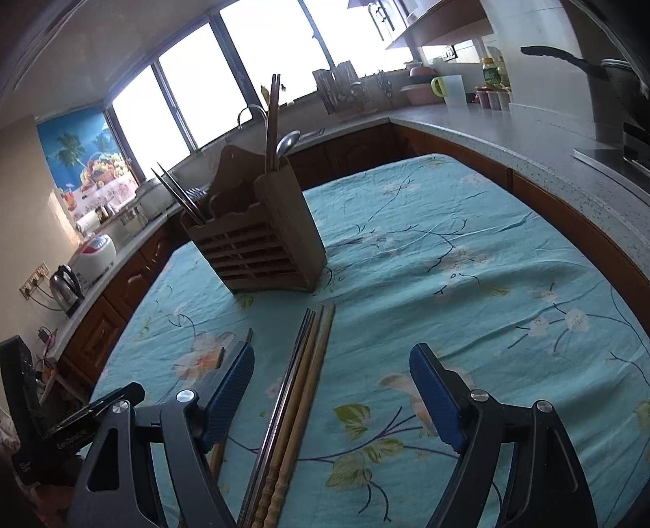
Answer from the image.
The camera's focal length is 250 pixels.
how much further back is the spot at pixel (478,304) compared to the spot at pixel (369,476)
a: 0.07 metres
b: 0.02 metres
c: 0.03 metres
a: 0.07 metres

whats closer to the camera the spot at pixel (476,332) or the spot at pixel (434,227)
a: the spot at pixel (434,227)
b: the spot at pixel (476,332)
b: the spot at pixel (476,332)

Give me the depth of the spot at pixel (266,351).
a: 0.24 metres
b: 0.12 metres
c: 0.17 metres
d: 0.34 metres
a: 0.24 metres

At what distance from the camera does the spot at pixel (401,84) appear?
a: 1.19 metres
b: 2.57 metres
a: 1.19 metres

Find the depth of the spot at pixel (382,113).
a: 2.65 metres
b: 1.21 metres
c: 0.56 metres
b: 1.21 metres

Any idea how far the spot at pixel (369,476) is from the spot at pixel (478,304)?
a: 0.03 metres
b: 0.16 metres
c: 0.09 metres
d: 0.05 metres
b: 0.16 metres

